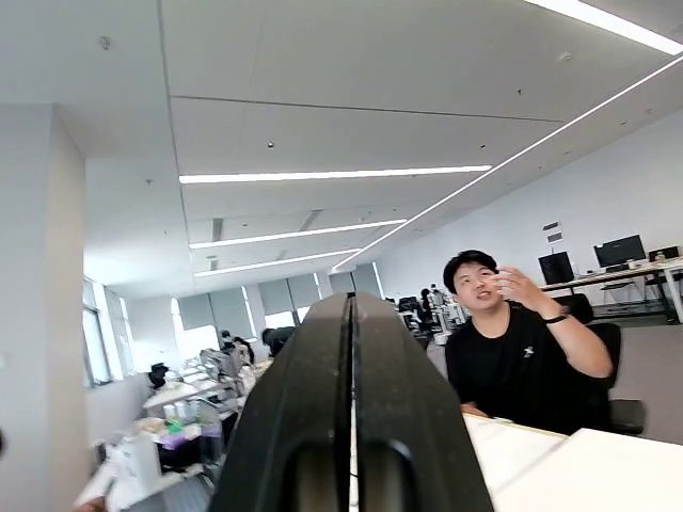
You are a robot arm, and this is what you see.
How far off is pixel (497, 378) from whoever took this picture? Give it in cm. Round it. 103 cm
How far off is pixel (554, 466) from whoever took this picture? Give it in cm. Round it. 61 cm
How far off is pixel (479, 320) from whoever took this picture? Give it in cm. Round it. 108 cm
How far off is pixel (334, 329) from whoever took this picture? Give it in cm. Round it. 8 cm
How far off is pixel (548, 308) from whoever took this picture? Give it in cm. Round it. 85 cm
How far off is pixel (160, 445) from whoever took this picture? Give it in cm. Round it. 117 cm
